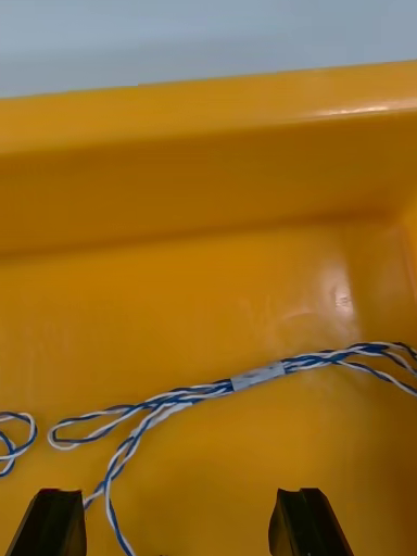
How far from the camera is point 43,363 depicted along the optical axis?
0.150 metres

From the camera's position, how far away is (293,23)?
0.203 metres

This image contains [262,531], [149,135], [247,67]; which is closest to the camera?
[149,135]

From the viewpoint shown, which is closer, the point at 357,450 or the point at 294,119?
the point at 294,119

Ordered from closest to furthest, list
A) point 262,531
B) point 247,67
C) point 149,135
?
point 149,135 → point 262,531 → point 247,67

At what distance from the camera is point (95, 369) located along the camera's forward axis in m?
0.152

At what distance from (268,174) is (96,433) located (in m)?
0.105

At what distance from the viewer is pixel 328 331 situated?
16.7 centimetres

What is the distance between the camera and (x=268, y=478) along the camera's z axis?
152 millimetres

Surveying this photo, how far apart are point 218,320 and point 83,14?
14.8 centimetres

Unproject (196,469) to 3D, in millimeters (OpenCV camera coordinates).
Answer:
(-4, 68, 149)

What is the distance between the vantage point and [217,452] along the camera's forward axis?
15.2 cm

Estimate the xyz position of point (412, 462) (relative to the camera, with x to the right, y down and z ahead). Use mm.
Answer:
(76, 69, 161)

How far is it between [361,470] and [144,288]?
0.104 metres

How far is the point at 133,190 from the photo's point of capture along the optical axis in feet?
0.412

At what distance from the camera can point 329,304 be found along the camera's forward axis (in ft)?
0.555

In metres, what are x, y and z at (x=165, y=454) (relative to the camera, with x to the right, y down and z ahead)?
(-0.015, 0.063, 0.149)

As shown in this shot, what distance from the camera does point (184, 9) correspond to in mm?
197

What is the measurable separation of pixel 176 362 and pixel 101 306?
35mm

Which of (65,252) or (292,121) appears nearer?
(292,121)

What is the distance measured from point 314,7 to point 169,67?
77mm

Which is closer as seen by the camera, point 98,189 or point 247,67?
point 98,189

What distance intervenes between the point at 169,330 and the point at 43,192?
0.068 m
